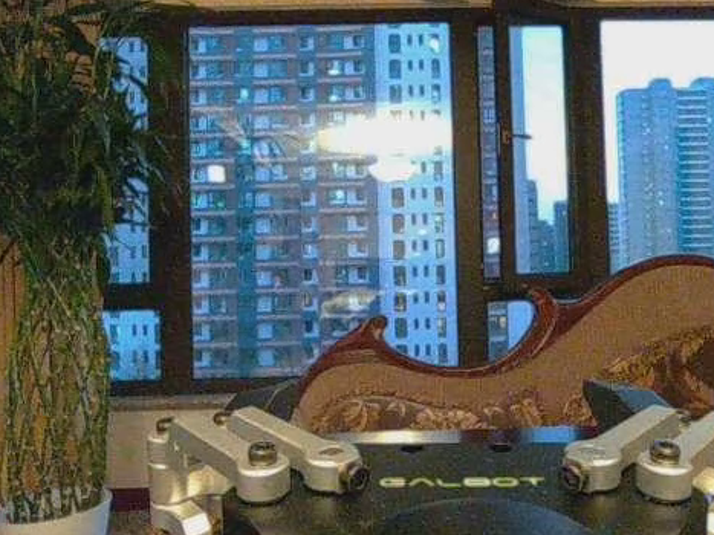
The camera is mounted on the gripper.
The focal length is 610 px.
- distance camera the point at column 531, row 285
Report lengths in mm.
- 2431 mm
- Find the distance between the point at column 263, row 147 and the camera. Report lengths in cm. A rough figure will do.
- 255 cm
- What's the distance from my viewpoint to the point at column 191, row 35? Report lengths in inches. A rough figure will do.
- 100 in
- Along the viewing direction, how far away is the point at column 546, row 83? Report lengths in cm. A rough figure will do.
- 249 cm
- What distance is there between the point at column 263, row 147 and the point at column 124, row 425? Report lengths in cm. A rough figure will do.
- 124 cm
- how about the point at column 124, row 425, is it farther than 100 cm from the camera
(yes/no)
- yes
